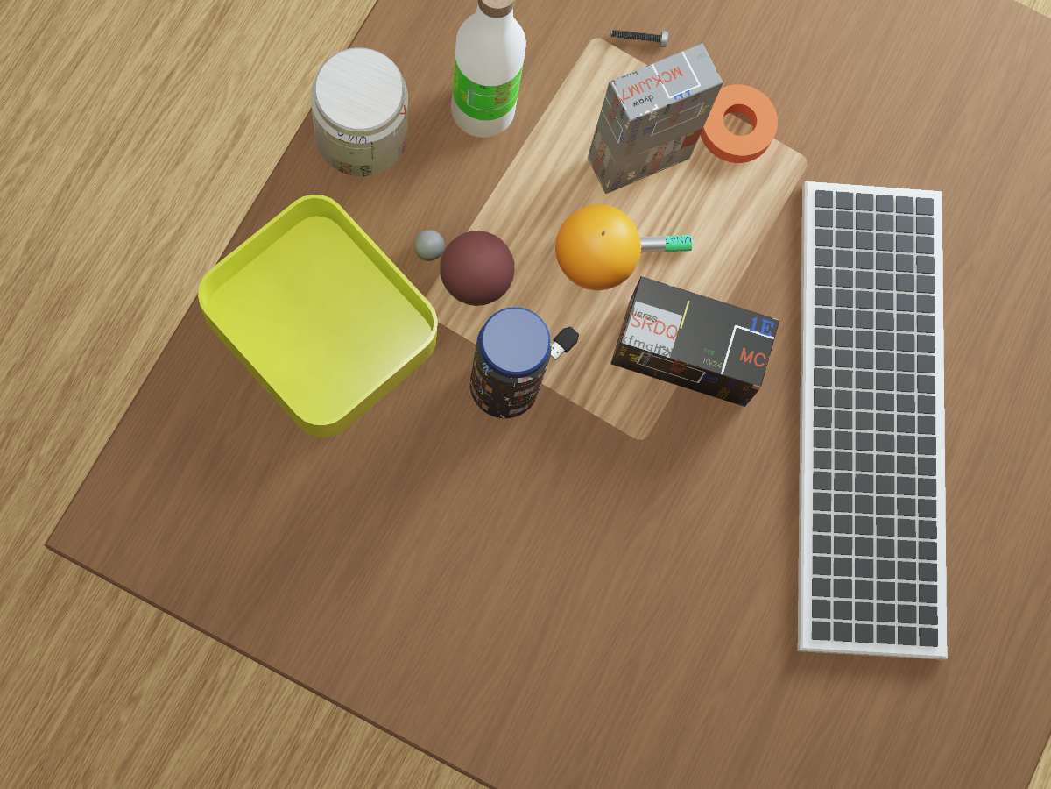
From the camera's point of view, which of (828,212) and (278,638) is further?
(828,212)

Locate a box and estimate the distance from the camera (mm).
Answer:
[694,342], 1490 mm

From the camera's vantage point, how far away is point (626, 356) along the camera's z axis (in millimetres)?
1516

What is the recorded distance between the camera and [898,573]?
151.0 cm

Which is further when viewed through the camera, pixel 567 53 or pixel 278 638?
pixel 567 53

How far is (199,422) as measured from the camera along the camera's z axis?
151.3 centimetres

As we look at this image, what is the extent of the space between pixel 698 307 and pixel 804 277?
0.438ft

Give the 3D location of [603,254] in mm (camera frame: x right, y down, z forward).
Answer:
(68, -123, 1507)

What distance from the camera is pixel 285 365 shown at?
1.53 meters

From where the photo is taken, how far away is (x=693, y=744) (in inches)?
58.15

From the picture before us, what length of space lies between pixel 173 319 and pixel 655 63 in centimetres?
111.2

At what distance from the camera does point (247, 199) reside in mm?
2415

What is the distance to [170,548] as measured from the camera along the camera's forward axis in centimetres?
148.5

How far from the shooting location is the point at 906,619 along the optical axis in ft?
4.92

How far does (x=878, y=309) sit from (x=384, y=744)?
100.1 centimetres

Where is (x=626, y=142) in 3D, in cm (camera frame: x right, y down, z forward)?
(8.7, -21.6, 147.6)

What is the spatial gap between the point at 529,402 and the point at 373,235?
0.716 ft
